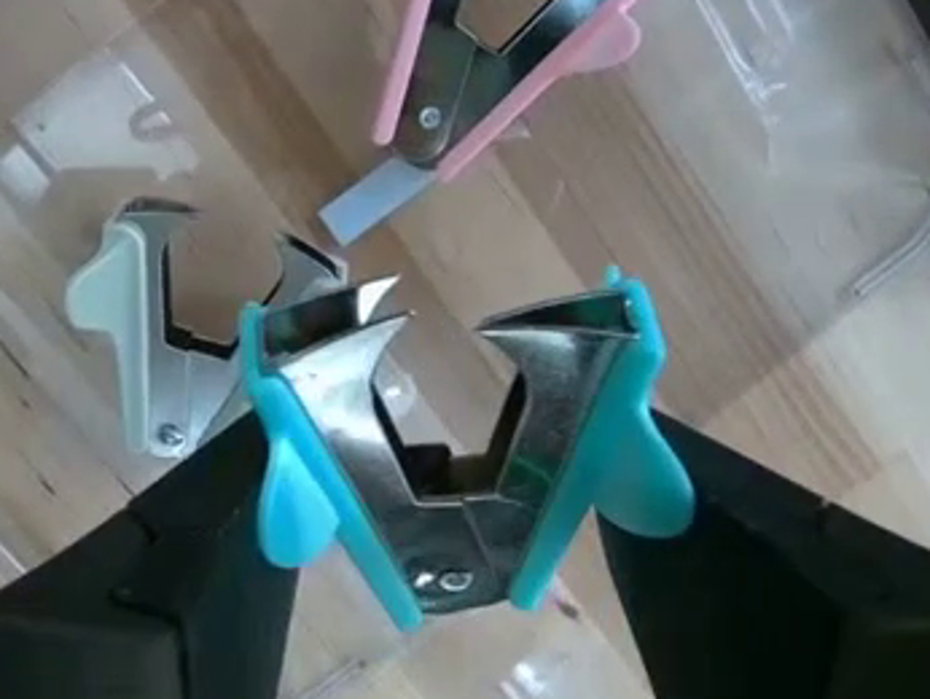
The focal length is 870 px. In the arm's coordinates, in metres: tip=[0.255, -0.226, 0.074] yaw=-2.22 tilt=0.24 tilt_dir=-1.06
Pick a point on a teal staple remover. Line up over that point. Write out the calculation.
Teal staple remover: at (452, 522)
Where the gripper would land: (458, 424)
Offset right in the picture ≈ -0.004 m
Offset up in the picture ≈ -0.007 m
Picture right, in the arm's axes = (cos(yaw), sin(yaw)) = (cos(-2.22), sin(-2.22)) = (-0.605, -0.797)
Picture up, in the arm's axes = (-sin(yaw), cos(yaw)) = (0.797, -0.605)
Move = offset right × picture right + offset up × picture up = -0.004 × (-0.605, -0.797) + (-0.007) × (0.797, -0.605) = (-0.003, 0.007) m
Goal = tip + move = (0.255, -0.226) + (-0.003, 0.007) = (0.252, -0.219) m
Distance to move = √((-0.003)² + 0.007²) = 0.008 m
Lined up already (within 0.02 m)? 0.008 < 0.02, so yes
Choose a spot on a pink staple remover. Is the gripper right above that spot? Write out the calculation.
Pink staple remover: at (463, 87)
Where the gripper would land: (458, 424)
Offset right in the picture ≈ 0.014 m
Offset up in the picture ≈ 0.047 m
Picture right, in the arm's axes = (cos(yaw), sin(yaw)) = (cos(-2.22), sin(-2.22)) = (-0.605, -0.797)
Picture up, in the arm's axes = (-sin(yaw), cos(yaw)) = (0.797, -0.605)
Move = offset right × picture right + offset up × picture up = 0.014 × (-0.605, -0.797) + 0.047 × (0.797, -0.605) = (0.029, -0.040) m
Goal = tip + move = (0.255, -0.226) + (0.029, -0.040) = (0.284, -0.266) m
Distance to move = √(0.029² + (-0.040)²) = 0.049 m
Lined up (within 0.02 m)? 0.049 ≥ 0.02, so no
